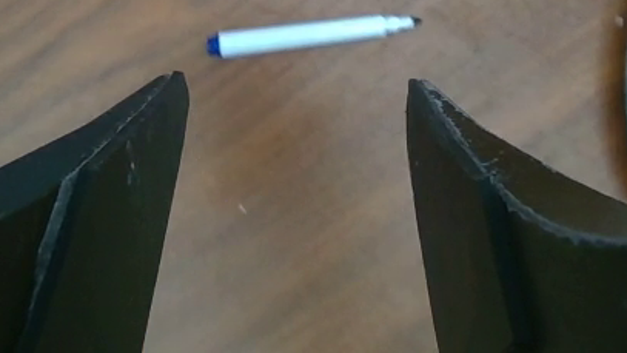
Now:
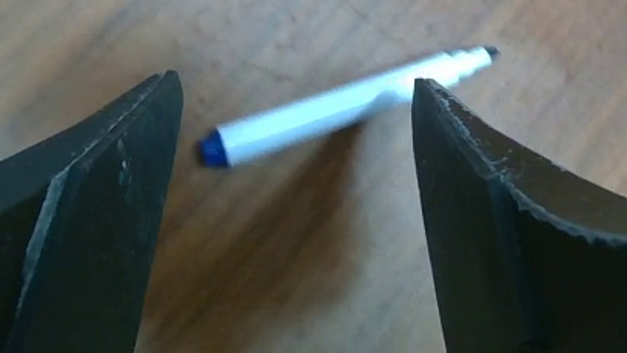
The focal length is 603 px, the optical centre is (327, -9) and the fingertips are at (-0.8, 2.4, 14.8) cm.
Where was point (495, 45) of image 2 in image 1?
[421, 16]
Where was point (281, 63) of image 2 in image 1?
[269, 1]
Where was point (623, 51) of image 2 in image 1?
[527, 41]
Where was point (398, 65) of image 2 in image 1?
[347, 17]
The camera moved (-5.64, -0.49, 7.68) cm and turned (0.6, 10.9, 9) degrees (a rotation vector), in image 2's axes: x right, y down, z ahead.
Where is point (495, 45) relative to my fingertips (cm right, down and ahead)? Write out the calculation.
In image 1: (421, 16)
Lens distortion: small
Without the rotation = (421, 16) rotated by (-0.6, -10.9, -9) degrees = (309, 16)
Disparity in x = 309 - 495 = -186 px
Pixels from centre = 309 - 327 = -18 px
Depth = (focal length × move right - pixels from centre × move ahead) / disparity = (603 × (-5.64) - (-18) × 7.68) / (-186) = (-3400.92 - (-138.24)) / (-186) = -3262.68 / (-186) = 17.5 cm
Right of the camera = (x - centre x) × depth / focal length = (495 - 327) × 17.5 / 603 = 4.9 cm
Down from the camera = (y - centre y) × depth / focal length = (45 - (-9)) × 17.5 / 603 = 1.6 cm
From the fingertips = (right, down, depth) - fingertips = (4.9, 1.6, 17.5) - (-0.8, 2.4, 14.8) = (5.7, -0.8, 2.7) cm
Between the fingers? no
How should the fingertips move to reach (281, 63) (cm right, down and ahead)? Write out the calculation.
In image 1: (269, 1)
Lens distortion: small
Without the rotation = (269, 1) rotated by (-0.6, -10.9, -9) degrees = (153, 26)
Disparity in x = 153 - 281 = -128 px
Pixels from centre = 153 - 327 = -174 px
Depth = (focal length × move right - pixels from centre × move ahead) / disparity = (603 × (-5.64) - (-174) × 7.68) / (-128) = (-3400.92 - (-1336.32)) / (-128) = -2064.6 / (-128) = 16.1 cm
Right of the camera = (x - centre x) × depth / focal length = (281 - 327) × 16.1 / 603 = -1.2 cm
Down from the camera = (y - centre y) × depth / focal length = (63 - (-9)) × 16.1 / 603 = 1.9 cm
From the fingertips = (right, down, depth) - fingertips = (-1.2, 1.9, 16.1) - (-0.8, 2.4, 14.8) = (-0.4, -0.5, 1.3) cm
Between the fingers? maybe
